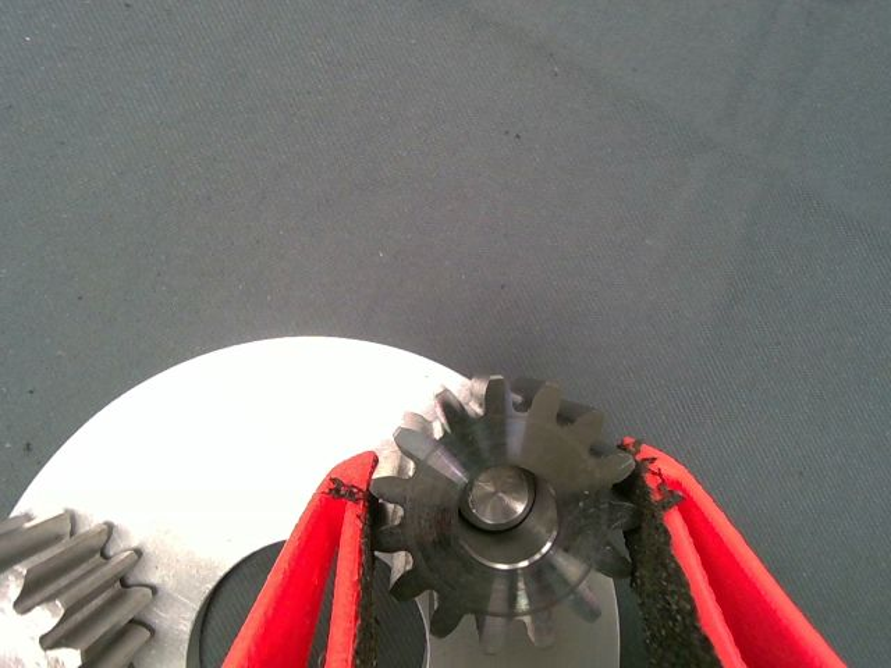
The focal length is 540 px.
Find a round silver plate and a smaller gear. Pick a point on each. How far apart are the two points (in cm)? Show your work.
Round silver plate: at (210, 461), depth ≈ 11.8 cm
Smaller gear: at (500, 519), depth ≈ 8.2 cm
Difference in the image plane ≈ 6.1 cm
Depth difference = 11.8 - 8.2 = 3.6 cm
Straight-line distance = √(difference in the image plane² + depth difference²) = √(6.1² + 3.6²) = 7.1 cm
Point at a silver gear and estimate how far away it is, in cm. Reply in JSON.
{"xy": [77, 597], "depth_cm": 9.8}
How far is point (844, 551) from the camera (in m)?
0.14
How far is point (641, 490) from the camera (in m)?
0.08
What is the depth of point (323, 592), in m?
0.07
